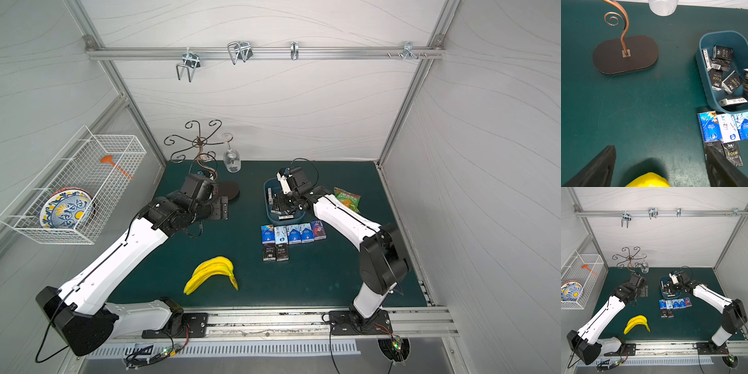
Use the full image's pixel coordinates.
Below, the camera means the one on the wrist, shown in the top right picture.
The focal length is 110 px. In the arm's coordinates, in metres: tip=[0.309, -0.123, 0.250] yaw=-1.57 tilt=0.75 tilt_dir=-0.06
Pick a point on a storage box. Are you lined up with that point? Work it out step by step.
Storage box: pixel (745, 46)
Where the gripper would land if lowered vertically: (655, 133)
Error right in the image: about 0.270 m
Error up in the image: about 0.237 m
Image right, in the arm's axes = (cos(yaw), sin(yaw)) = (cos(-1.57), sin(-1.57)) = (0.001, -1.000)
Image up, in the arm's axes = (-sin(yaw), cos(yaw)) = (1.000, 0.001)
Move = error right * image right + error up * image up = 0.270 * (0.001, -1.000) + 0.237 * (1.000, 0.001) = (0.237, -0.270) m
Target = tip + move = (0.309, -0.123) + (0.237, -0.270) = (0.546, -0.393) m
Length of the move = sqrt(0.237^2 + (-0.270)^2) = 0.359 m
Lined up (within 0.02 m)? 0.359 >= 0.02, so no
